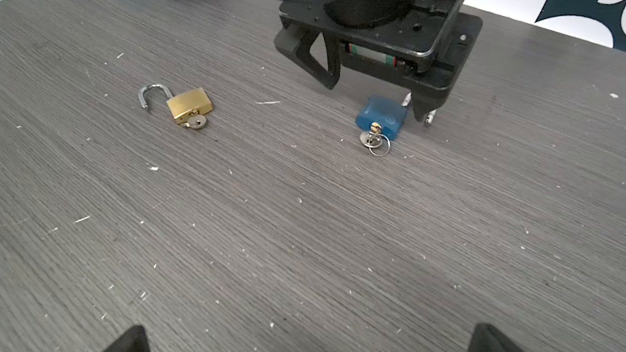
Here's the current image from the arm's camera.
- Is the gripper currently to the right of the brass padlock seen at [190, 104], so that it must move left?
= Yes.
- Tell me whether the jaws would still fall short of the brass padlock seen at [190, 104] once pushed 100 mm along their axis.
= Yes.
